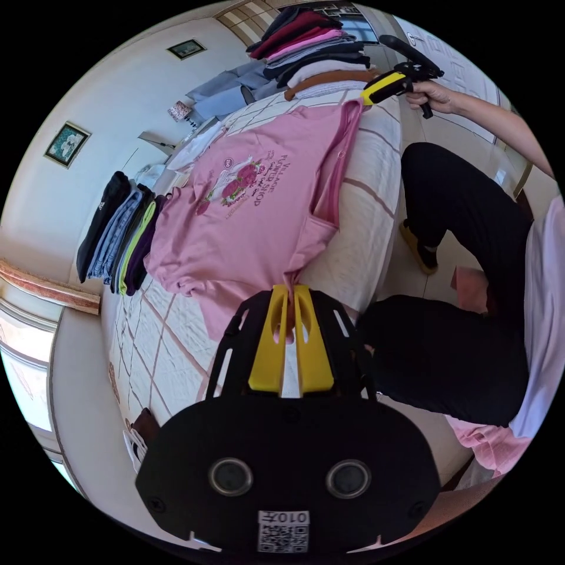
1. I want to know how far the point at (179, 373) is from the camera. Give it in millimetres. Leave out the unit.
258
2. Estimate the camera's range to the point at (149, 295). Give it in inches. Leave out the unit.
15.6
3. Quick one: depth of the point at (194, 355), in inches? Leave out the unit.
9.7
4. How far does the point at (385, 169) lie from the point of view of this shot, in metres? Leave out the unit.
0.216
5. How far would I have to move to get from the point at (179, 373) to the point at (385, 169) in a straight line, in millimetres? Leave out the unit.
544
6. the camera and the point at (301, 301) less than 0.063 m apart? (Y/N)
N
